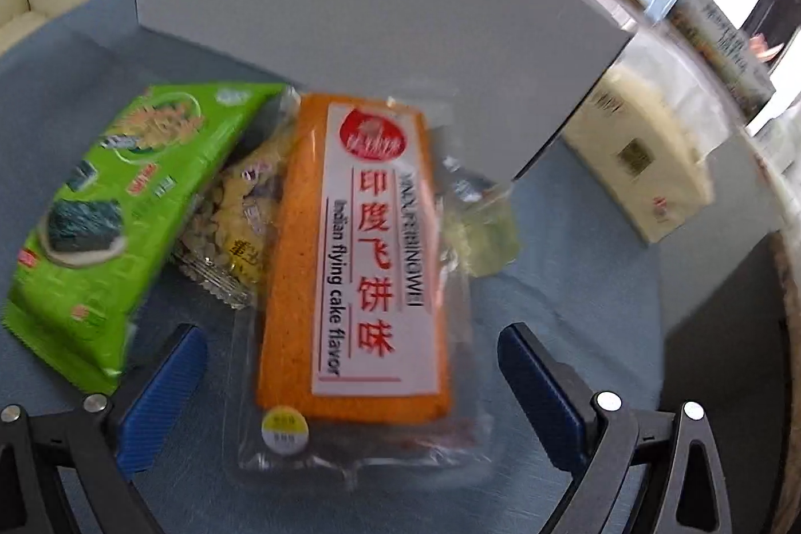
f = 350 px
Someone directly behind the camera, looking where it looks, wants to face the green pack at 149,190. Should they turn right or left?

Left.

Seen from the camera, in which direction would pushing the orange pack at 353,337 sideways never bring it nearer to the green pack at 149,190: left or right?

Right.

